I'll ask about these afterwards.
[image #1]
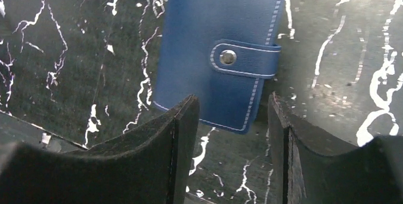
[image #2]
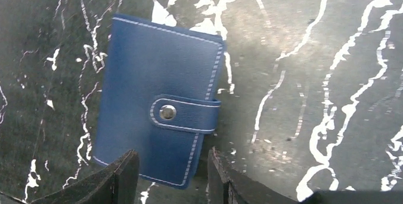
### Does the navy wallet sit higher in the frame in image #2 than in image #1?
No

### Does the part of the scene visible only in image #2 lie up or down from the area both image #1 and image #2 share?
Up

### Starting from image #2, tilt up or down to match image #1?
Down

